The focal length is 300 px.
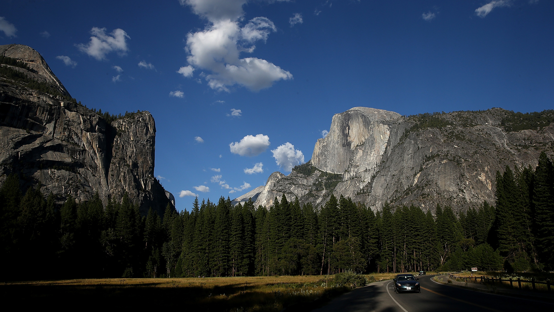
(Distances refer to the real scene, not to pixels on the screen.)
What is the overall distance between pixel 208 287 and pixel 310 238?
36285mm

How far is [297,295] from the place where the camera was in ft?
67.7

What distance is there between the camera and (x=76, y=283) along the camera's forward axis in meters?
37.0

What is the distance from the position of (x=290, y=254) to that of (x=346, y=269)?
11.1 m

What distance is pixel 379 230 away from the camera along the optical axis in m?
79.3

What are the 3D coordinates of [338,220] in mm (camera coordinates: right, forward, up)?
(13538, 65000, -14172)

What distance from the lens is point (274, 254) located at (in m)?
64.3

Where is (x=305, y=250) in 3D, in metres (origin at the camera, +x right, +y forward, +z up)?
(5.65, 57.62, -18.47)

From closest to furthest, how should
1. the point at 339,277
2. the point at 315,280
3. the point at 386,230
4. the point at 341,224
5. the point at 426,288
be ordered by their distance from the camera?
the point at 426,288, the point at 339,277, the point at 315,280, the point at 341,224, the point at 386,230

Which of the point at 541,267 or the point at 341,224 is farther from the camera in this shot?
the point at 341,224

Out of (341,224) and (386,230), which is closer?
(341,224)

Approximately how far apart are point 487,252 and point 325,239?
31.1 metres

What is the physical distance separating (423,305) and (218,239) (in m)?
57.1

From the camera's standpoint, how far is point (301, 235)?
66.6 metres

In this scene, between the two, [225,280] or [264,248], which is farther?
[264,248]

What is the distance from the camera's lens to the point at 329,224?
64188 millimetres

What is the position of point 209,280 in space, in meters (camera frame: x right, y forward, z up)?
(-10.99, 47.84, -20.14)

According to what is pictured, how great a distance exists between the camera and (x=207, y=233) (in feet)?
227

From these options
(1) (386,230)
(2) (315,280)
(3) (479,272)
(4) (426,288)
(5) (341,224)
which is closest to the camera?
(4) (426,288)

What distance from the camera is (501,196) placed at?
5853cm

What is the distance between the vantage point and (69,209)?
62625 mm

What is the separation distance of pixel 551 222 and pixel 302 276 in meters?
39.1

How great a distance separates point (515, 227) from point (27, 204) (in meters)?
85.5
